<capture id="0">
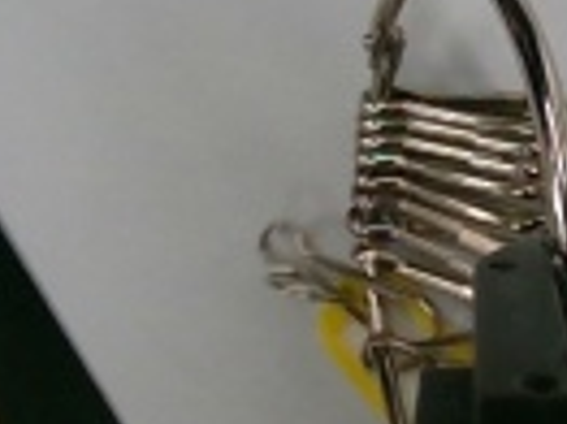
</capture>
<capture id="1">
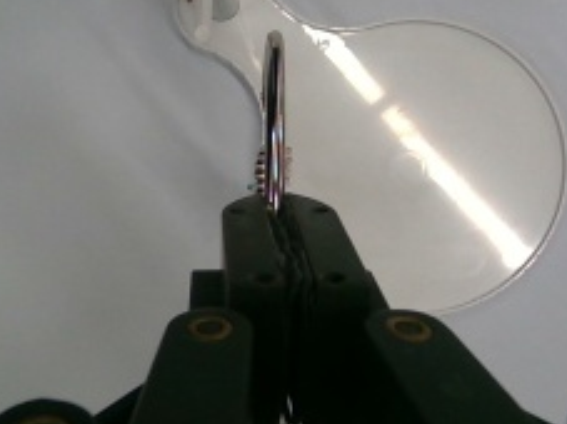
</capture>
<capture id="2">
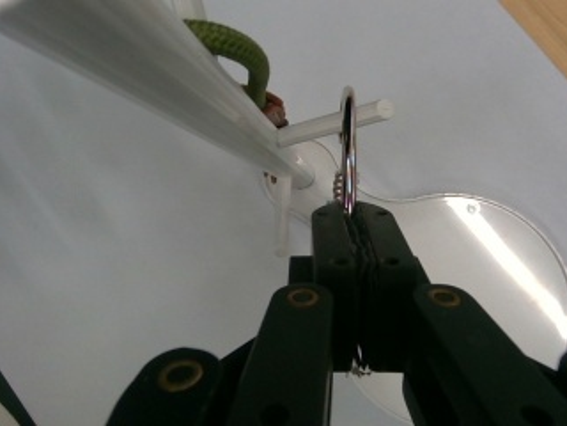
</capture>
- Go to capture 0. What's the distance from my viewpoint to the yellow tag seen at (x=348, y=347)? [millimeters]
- Depth: 188 millimetres.
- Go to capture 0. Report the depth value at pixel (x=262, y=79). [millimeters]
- Looks like 193 millimetres.
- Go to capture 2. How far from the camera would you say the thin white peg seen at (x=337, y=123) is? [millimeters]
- It's roughly 126 millimetres from the lens.
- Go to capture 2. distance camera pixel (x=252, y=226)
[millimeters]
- The camera is 306 millimetres from pixel (x=252, y=226).
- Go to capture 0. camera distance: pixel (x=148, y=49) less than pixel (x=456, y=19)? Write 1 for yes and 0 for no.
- 0
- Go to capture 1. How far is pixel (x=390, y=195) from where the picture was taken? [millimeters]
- Roughly 322 millimetres.
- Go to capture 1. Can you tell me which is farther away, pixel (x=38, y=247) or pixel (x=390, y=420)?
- Pixel (x=38, y=247), I'd say.
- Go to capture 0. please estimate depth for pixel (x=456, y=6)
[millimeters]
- Roughly 174 millimetres.
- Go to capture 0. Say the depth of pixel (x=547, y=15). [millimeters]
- Estimated at 167 millimetres.
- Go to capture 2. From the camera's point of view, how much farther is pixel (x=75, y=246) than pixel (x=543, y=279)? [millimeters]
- That's about 84 millimetres.
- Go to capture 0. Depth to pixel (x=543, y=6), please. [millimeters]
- Looks like 167 millimetres.
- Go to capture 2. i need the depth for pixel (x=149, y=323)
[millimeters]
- Its depth is about 325 millimetres.
